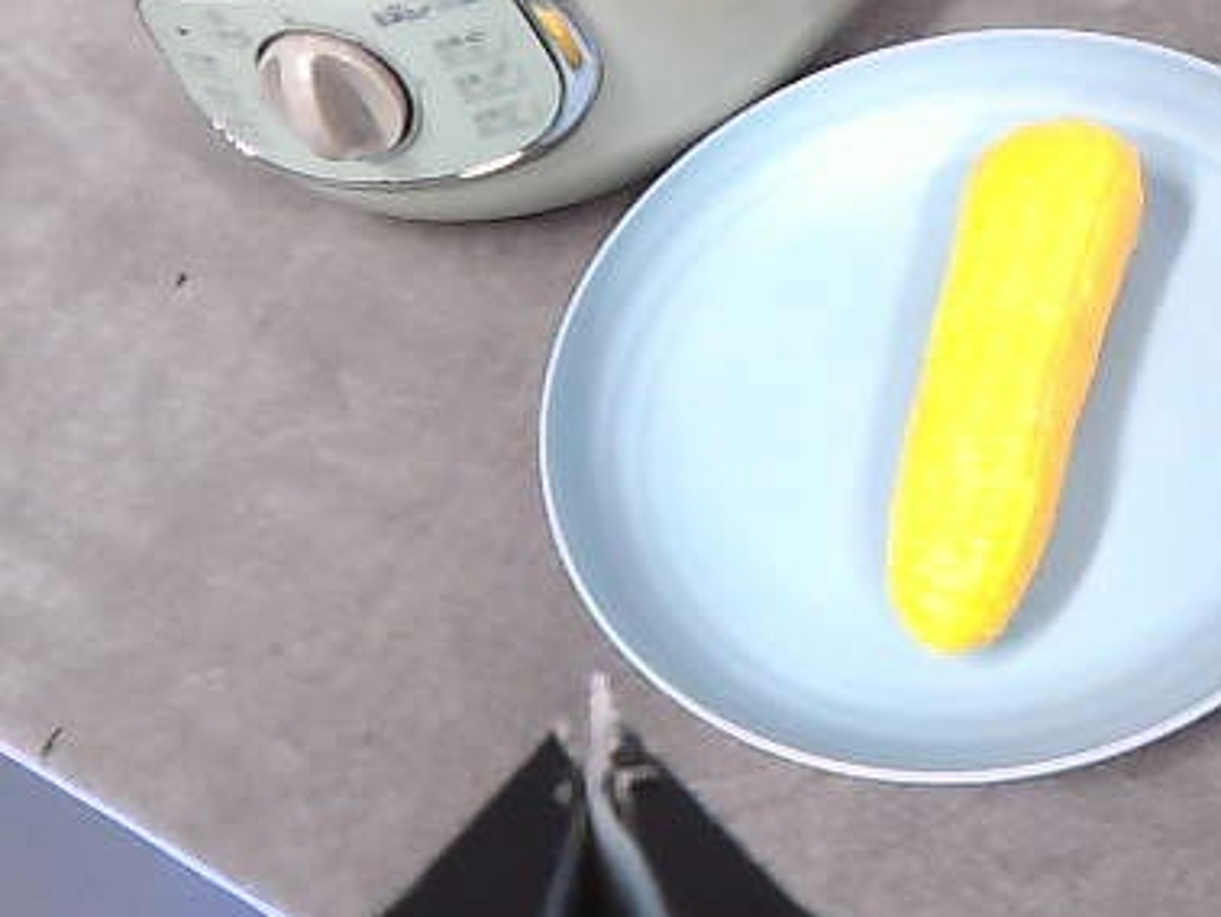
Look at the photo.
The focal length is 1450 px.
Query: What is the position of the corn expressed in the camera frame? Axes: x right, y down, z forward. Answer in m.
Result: [0.104, -0.065, 0.331]
